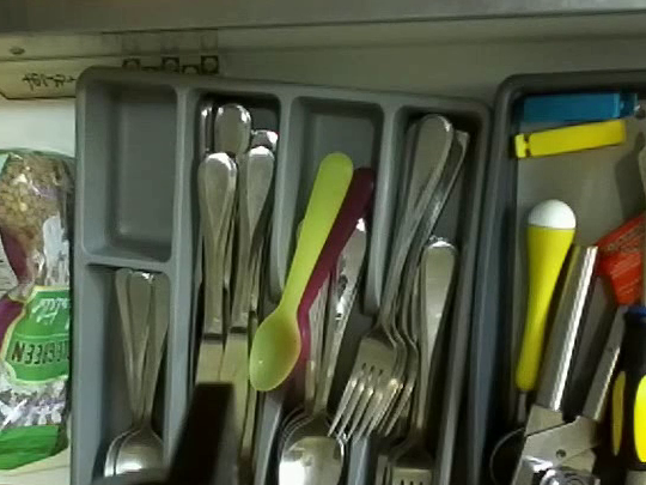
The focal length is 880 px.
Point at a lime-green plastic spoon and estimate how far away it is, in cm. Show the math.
Position in the image: (275, 343)
Endpoints: (262, 390), (341, 153)
Size in the image = sqrt((341 - 262)^2 + (390 - 153)^2) = 250 px
True size: about 16.1 cm
Depth = focal length * true size / size in the image = 880 * 16.1 / 250 = 56.7 cm
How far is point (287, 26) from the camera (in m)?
0.413
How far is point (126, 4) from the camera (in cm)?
42.3
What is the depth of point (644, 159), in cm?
47.8
